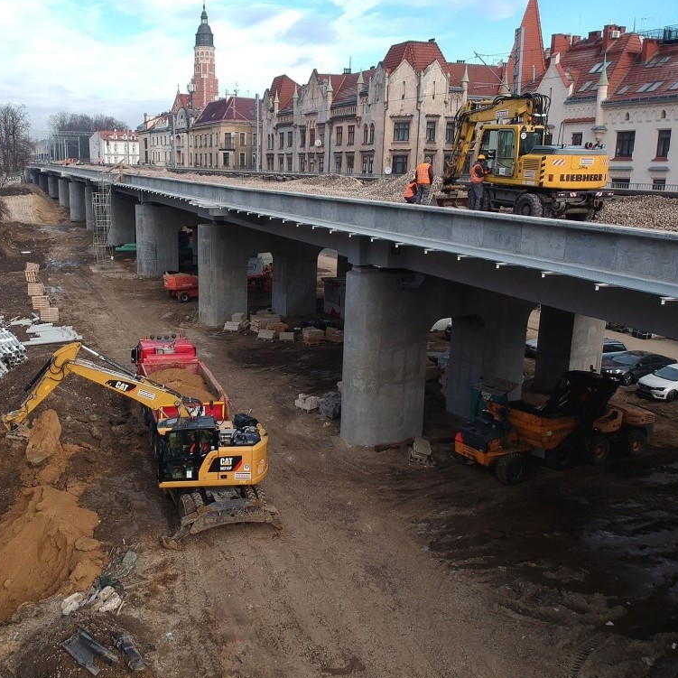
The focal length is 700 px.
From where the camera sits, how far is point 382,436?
19.1 meters

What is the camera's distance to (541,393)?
26.1 meters

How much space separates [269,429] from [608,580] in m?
10.2

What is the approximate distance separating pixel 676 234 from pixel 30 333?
27.3 m

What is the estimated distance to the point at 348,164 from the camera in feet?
191

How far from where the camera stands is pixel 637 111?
36392 millimetres

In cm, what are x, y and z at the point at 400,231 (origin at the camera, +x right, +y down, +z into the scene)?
(140, -245, 1598)

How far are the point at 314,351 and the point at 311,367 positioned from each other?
245cm

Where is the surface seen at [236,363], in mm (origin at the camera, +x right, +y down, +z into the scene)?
(-3959, 947, 27237)

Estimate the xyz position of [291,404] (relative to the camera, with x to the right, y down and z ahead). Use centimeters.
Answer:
(-153, 207, 2235)

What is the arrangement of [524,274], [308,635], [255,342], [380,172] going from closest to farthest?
[308,635] < [524,274] < [255,342] < [380,172]

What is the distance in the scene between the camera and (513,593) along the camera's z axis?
12576mm

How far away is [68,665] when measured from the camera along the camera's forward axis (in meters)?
10.0

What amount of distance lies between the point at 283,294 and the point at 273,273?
1278mm

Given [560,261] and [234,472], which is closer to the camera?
[560,261]

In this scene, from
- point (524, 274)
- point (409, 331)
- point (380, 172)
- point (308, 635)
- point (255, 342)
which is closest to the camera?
point (308, 635)

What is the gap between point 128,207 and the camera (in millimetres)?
58996

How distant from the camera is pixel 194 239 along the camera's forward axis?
5203 centimetres

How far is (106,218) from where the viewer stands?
56373 mm

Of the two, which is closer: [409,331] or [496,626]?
[496,626]

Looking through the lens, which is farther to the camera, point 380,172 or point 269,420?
point 380,172

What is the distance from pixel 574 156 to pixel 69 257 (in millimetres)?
48394

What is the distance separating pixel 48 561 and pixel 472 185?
40.9 feet
